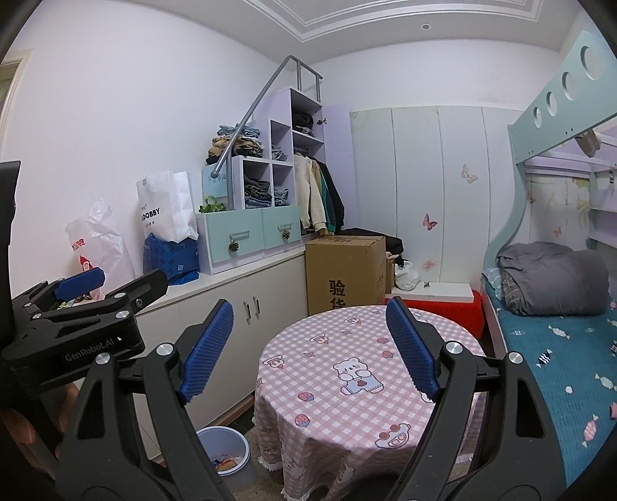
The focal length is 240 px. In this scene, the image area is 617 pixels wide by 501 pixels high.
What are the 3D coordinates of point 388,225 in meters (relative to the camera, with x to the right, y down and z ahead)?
(0.670, -0.099, 1.928)

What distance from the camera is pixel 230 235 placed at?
3.792 ft

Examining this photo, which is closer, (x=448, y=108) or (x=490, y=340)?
(x=490, y=340)

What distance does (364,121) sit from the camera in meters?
1.894

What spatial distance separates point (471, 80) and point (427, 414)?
229.2cm

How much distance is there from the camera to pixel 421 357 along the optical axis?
7.5 cm

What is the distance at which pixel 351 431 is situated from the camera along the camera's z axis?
0.296m

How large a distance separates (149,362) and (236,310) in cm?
108.2

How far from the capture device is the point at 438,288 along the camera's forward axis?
5.364ft

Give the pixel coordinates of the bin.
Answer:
[228, 449]

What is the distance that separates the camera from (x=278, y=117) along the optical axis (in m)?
1.623

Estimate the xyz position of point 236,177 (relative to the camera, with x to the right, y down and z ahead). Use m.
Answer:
(-0.392, -0.322, 1.216)

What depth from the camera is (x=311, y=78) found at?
201.8cm

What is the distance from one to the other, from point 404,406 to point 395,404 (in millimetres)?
18

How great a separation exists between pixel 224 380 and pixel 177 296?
1.678 feet

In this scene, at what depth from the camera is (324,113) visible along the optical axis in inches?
77.60

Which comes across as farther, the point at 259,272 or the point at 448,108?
the point at 448,108

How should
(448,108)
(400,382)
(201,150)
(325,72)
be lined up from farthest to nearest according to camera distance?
(325,72) > (448,108) > (201,150) > (400,382)
